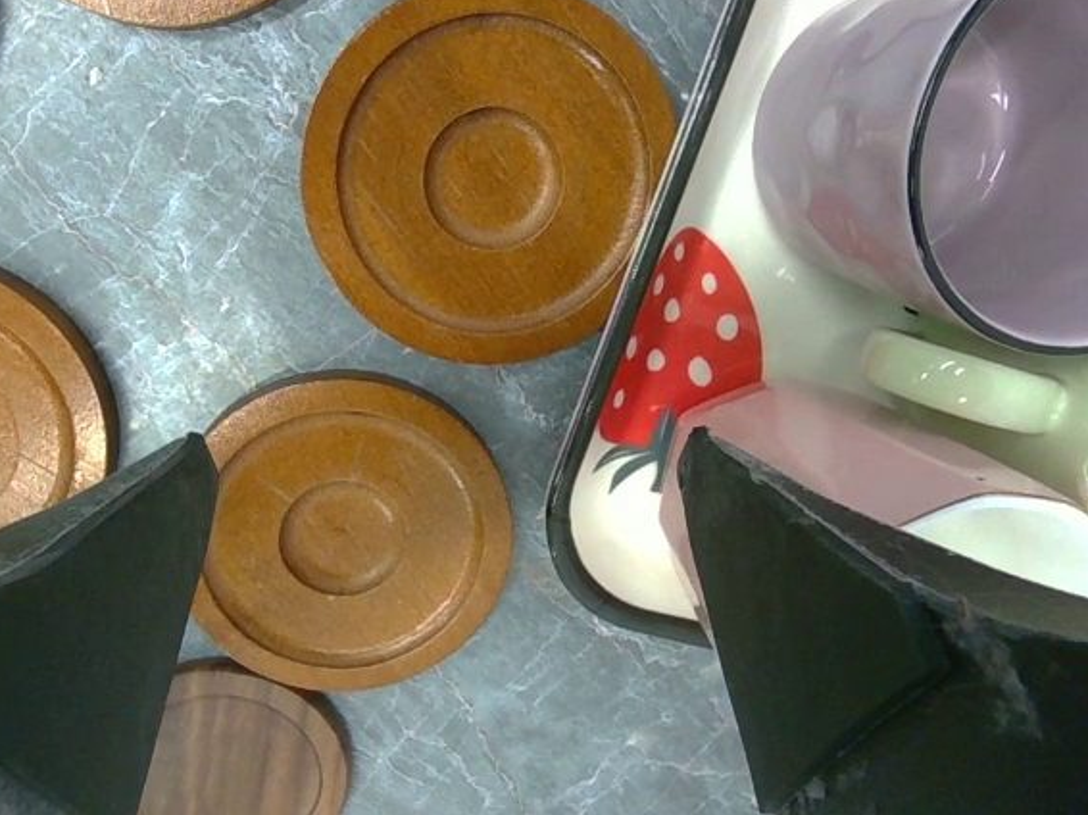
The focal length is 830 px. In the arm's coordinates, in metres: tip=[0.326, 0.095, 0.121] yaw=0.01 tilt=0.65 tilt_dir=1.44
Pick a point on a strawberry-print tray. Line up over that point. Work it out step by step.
Strawberry-print tray: at (685, 339)
Spot straight below the gripper: (415, 333)
Gap right in the picture ≈ 0.086 m
Gap up in the picture ≈ -0.005 m
Picture right, in the arm's axes = (cos(yaw), sin(yaw)) = (cos(0.01), sin(0.01)) = (1.000, 0.010)
Picture up, in the arm's axes = (-sin(yaw), cos(yaw)) = (-0.010, 1.000)
Move = gap right × picture right + gap up × picture up = 0.086 × (1.000, 0.010) + (-0.005) × (-0.010, 1.000) = (0.086, -0.004) m
Goal = tip + move = (0.326, 0.095) + (0.086, -0.004) = (0.412, 0.091) m
Distance to move = √(0.086² + (-0.004)²) = 0.086 m
Lined up already (within 0.02 m)? 0.086 ≥ 0.02, so no
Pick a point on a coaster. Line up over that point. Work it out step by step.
Coaster: at (352, 533)
Spot straight below the gripper: (415, 333)
Gap right in the picture ≈ -0.021 m
Gap up in the picture ≈ -0.067 m
Picture right, in the arm's axes = (cos(yaw), sin(yaw)) = (cos(0.01), sin(0.01)) = (1.000, 0.010)
Picture up, in the arm's axes = (-sin(yaw), cos(yaw)) = (-0.010, 1.000)
Move = gap right × picture right + gap up × picture up = -0.021 × (1.000, 0.010) + (-0.067) × (-0.010, 1.000) = (-0.020, -0.067) m
Goal = tip + move = (0.326, 0.095) + (-0.020, -0.067) = (0.306, 0.028) m
Distance to move = √((-0.020)² + (-0.067)²) = 0.070 m
Lined up already (within 0.02 m)? 0.070 ≥ 0.02, so no
